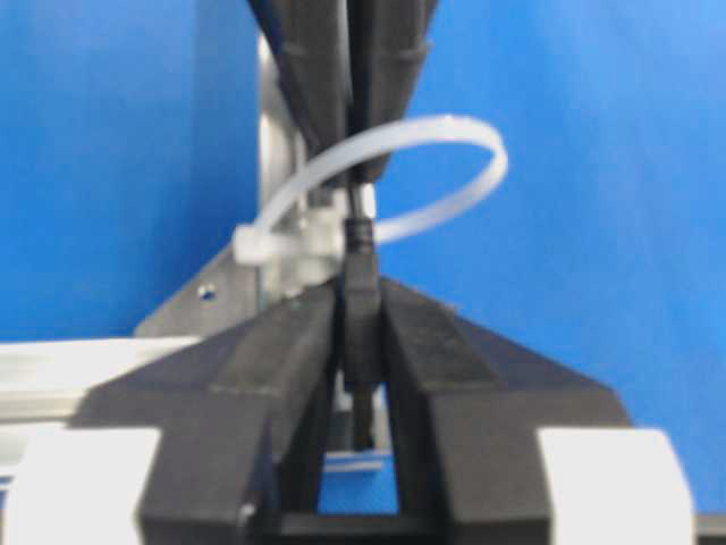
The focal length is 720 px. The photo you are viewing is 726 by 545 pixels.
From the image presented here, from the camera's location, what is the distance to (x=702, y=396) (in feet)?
0.646

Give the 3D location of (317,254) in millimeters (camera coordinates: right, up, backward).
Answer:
(-8, 3, -169)

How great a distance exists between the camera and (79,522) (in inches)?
2.38

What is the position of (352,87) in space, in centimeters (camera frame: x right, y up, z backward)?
(0.0, 3.8, -15.3)

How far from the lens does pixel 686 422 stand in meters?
0.193

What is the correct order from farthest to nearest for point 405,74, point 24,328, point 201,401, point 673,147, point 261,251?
point 673,147, point 24,328, point 261,251, point 405,74, point 201,401

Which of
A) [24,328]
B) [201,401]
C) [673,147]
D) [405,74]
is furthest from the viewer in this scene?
[673,147]

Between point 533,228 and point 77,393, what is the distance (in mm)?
133

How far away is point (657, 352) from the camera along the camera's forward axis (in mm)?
201

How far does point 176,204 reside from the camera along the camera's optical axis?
0.210 metres

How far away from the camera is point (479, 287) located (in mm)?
206

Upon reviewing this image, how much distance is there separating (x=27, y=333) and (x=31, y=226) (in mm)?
32

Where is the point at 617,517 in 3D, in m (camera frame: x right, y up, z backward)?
(0.022, -0.021, -0.060)

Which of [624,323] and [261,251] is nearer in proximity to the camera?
[261,251]

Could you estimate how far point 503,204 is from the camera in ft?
0.713

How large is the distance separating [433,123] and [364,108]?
0.080 ft

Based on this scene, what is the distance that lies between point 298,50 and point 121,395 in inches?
3.21

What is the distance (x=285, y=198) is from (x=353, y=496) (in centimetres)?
8.0

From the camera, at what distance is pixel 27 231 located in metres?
0.203

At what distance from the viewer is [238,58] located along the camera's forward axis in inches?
9.18

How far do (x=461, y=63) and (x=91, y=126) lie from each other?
120 mm

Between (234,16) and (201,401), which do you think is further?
(234,16)

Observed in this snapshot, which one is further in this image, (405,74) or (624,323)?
(624,323)
